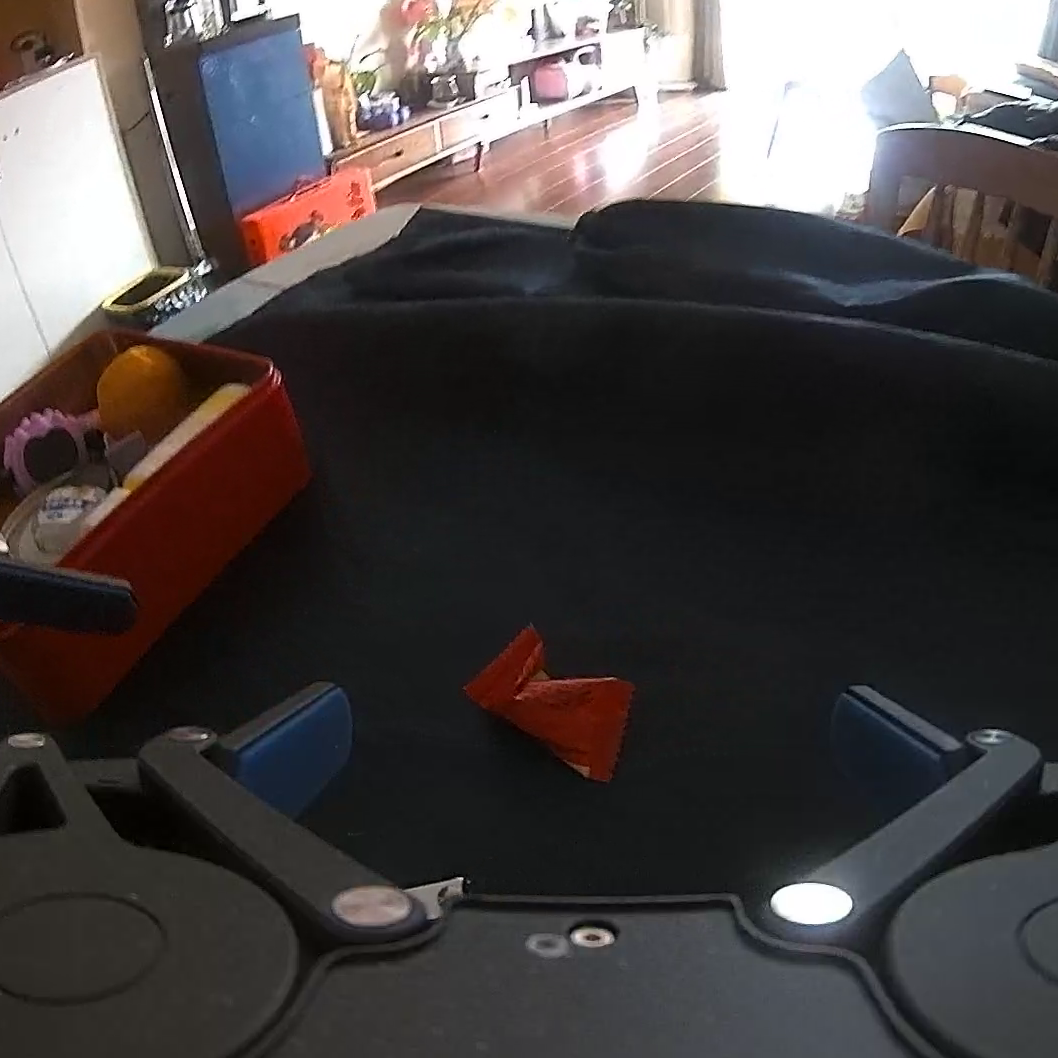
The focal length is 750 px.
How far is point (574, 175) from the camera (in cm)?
303.6
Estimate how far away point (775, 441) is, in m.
0.333
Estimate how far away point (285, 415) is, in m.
0.326
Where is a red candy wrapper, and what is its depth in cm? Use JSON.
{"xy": [579, 718], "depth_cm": 23.3}
